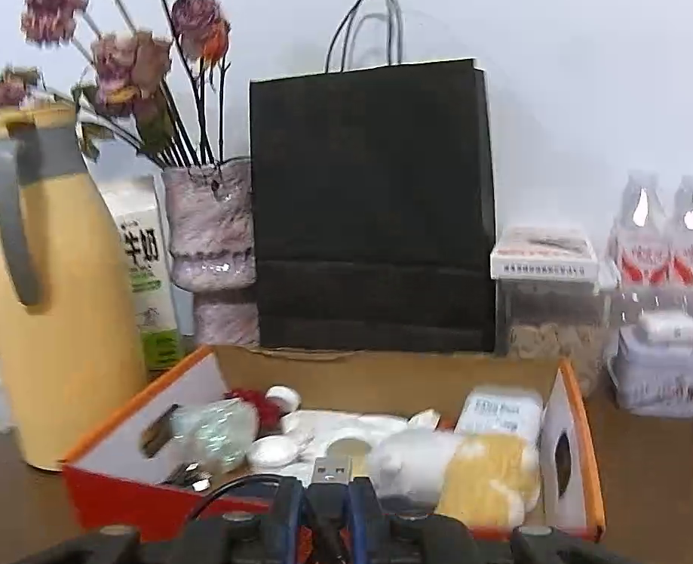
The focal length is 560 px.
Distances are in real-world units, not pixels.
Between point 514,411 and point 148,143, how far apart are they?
1.587 feet

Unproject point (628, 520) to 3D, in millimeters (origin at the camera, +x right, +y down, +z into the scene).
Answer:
(198, 158, 330)

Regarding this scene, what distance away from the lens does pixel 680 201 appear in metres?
0.512

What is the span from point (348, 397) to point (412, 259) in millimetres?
151

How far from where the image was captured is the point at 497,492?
0.297 meters

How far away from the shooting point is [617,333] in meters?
0.522

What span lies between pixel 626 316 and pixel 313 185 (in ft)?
1.135

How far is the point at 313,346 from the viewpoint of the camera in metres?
0.607

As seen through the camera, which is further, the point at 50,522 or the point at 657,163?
the point at 657,163

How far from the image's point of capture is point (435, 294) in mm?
550

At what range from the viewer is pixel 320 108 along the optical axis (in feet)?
1.814

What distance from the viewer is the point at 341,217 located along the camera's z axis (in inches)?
22.31

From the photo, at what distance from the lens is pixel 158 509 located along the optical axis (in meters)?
0.297

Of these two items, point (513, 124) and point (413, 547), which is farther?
point (513, 124)

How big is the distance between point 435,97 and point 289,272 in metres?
0.236

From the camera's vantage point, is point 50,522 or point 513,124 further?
point 513,124

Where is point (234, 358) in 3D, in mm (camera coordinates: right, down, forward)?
(-105, 70, 516)

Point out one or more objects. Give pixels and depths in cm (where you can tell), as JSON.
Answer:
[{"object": "USB plug", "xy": [331, 480]}, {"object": "red box", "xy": [148, 499], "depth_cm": 29.6}]
